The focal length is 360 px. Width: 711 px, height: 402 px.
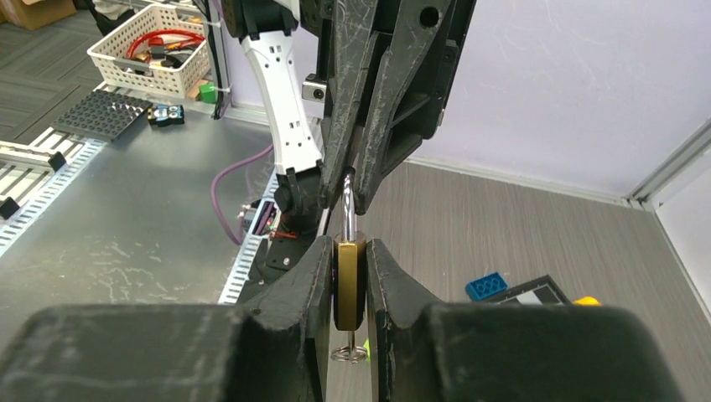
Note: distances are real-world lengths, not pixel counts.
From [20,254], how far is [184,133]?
34.9cm

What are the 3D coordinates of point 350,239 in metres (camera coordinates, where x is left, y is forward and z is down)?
(0.003, 0.130, 0.013)

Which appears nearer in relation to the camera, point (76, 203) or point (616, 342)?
point (616, 342)

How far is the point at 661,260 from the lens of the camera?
721 millimetres

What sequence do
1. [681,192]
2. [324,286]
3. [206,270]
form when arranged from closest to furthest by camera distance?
1. [324,286]
2. [206,270]
3. [681,192]

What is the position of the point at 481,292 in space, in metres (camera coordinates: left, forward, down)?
(-0.204, 0.593, 0.149)

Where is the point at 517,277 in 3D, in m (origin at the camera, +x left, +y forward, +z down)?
(-0.287, 0.647, 0.135)

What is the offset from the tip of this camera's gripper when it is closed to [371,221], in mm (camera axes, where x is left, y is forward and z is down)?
(-30, 538, 20)

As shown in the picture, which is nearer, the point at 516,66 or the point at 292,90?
the point at 292,90

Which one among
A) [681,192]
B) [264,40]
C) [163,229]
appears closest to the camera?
[264,40]

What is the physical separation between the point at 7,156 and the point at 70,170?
102 mm

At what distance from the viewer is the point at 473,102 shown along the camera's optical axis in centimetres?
77.0

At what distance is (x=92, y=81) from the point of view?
2.159 m

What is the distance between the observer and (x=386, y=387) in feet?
0.214

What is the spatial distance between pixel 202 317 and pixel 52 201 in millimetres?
775

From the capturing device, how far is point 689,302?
0.663 metres

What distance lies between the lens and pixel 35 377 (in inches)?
1.18

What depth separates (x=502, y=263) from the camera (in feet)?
2.174

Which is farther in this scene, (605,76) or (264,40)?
(605,76)

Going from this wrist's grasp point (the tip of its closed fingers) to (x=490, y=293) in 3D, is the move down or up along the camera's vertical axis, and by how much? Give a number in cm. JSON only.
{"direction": "down", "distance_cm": 13.3}

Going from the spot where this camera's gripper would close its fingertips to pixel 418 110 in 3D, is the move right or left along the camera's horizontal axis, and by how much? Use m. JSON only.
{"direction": "right", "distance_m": 0.034}

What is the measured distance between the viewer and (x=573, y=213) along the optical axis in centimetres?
77.1

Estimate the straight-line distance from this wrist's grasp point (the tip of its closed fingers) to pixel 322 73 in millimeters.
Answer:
101

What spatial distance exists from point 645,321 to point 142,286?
83.1 cm

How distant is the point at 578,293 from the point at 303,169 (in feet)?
1.732

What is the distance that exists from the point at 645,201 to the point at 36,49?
10.639ft

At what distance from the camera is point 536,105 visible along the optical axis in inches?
29.55
